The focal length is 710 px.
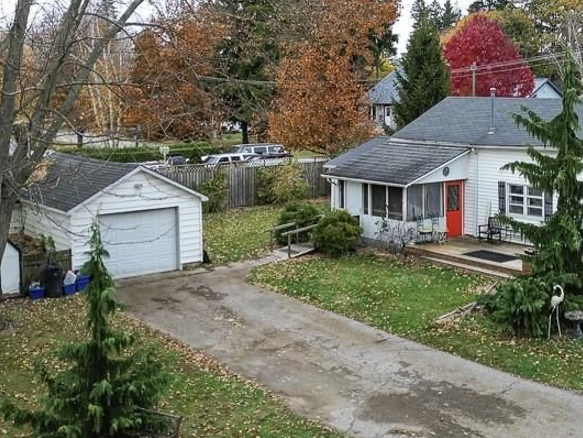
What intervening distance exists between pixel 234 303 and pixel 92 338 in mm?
7972

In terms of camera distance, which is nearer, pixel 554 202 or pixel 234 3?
pixel 234 3

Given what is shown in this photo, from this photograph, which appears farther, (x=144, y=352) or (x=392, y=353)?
(x=392, y=353)

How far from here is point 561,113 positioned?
42.1 ft

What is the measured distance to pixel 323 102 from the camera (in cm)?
2946

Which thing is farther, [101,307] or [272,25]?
[272,25]

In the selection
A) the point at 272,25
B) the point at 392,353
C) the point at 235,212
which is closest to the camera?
the point at 272,25

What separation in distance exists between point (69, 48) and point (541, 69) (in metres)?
50.8

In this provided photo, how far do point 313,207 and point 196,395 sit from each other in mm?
11858

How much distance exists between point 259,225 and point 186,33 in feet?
48.5

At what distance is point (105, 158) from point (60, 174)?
10116 millimetres

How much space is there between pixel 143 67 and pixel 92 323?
27.7 feet

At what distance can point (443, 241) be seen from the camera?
69.5ft

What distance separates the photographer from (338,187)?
2301cm

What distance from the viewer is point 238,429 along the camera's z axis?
390 inches

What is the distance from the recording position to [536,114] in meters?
17.0

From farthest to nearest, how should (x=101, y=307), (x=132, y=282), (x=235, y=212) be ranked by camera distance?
(x=235, y=212), (x=132, y=282), (x=101, y=307)

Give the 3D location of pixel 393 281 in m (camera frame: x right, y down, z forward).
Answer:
(2.55, 1.53, 17.75)

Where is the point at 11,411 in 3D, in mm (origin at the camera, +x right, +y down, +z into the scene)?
(-3214, 2188, 8713)

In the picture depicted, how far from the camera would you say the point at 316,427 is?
9986 millimetres

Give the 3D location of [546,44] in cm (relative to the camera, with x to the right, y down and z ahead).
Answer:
(2027, -1386, 5423)

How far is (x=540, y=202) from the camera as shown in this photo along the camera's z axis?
20232 mm

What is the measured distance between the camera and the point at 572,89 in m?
12.5
